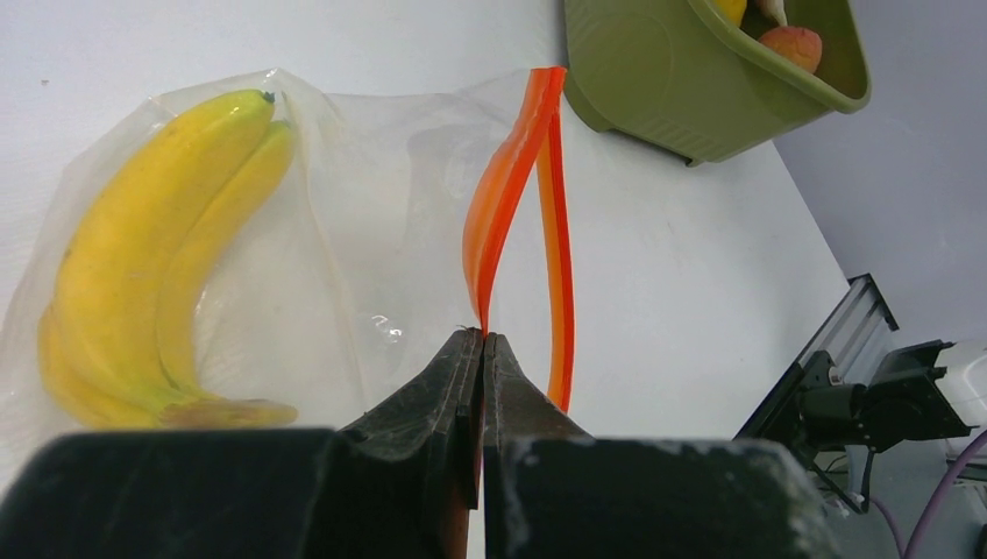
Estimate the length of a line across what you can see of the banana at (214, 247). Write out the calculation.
True size ≈ 13.2 cm
Edges: (164, 370), (257, 146)
Apparent size = √((257 − 164)² + (370 − 146)²) = 243 px
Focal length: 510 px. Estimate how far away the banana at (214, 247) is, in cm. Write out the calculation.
Depth = focal length × true size / apparent size = 510 × 13.2 / 243 = 27.7 cm
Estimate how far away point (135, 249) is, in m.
0.240
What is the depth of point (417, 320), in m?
0.358
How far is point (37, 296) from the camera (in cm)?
25.8
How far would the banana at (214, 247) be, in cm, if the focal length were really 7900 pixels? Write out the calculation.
Depth = focal length × true size / apparent size = 7900 × 13.2 / 243 = 429.1 cm
